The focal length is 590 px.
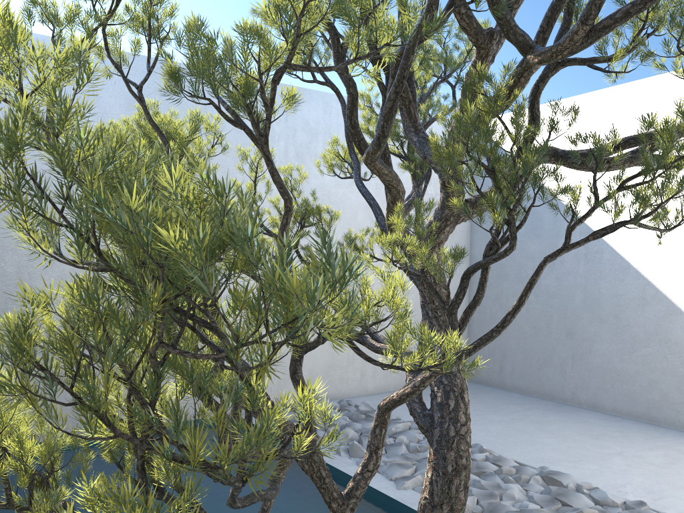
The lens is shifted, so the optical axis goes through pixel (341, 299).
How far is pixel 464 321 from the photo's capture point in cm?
166

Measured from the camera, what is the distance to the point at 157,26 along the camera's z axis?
4.95ft

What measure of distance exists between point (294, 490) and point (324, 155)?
1898mm

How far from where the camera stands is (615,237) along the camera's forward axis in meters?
4.95

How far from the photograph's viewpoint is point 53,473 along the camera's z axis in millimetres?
1574

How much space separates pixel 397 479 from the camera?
3.41 m

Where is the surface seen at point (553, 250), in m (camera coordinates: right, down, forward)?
(1.95, -0.45, 5.46)

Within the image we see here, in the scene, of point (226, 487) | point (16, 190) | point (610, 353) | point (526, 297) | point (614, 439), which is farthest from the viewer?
point (610, 353)

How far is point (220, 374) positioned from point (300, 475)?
282 centimetres

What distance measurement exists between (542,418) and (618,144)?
3591 mm

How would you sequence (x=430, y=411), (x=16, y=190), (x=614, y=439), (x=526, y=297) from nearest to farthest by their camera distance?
(x=16, y=190) → (x=526, y=297) → (x=430, y=411) → (x=614, y=439)

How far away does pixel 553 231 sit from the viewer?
5.45 meters

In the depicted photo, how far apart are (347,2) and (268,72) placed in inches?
7.2

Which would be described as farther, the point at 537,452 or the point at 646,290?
the point at 646,290

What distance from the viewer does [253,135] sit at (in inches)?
47.0

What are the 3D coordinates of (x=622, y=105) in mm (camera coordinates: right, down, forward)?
(2314, -1594, 4868)

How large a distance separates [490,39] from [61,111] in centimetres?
137

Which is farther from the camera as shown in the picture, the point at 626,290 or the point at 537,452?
the point at 626,290

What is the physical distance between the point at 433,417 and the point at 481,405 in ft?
10.9

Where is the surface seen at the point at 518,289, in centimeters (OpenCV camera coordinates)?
(173, -10, 580)

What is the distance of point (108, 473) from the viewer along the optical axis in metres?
3.62

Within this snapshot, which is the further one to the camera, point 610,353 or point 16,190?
point 610,353

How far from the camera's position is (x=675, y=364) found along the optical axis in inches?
180
